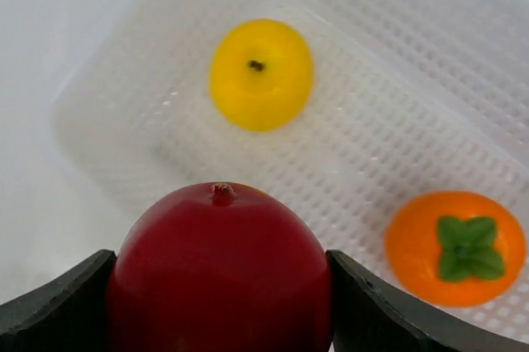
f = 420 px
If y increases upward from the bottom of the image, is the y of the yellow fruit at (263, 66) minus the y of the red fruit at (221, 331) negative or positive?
positive
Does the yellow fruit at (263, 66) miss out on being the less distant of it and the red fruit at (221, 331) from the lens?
yes
